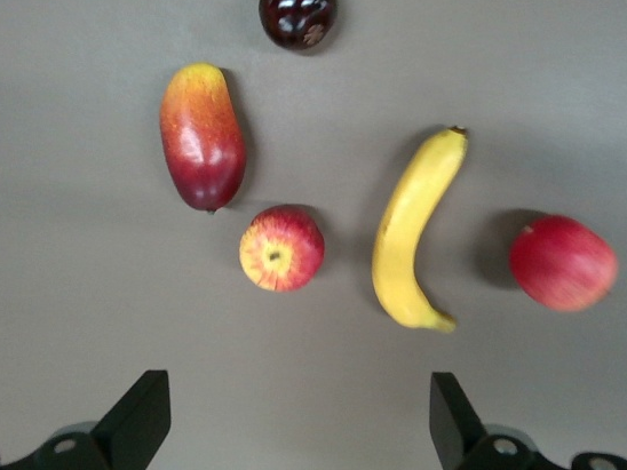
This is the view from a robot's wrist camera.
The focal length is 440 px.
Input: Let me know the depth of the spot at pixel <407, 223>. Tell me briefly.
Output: It's roughly 37.1 centimetres from the lens.
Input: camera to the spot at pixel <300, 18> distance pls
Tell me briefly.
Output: Its depth is about 32.7 centimetres.
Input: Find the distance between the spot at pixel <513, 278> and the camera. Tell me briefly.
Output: Somewhere near 41.6 centimetres.
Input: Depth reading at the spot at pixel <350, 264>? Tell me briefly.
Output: Approximately 42.9 centimetres.
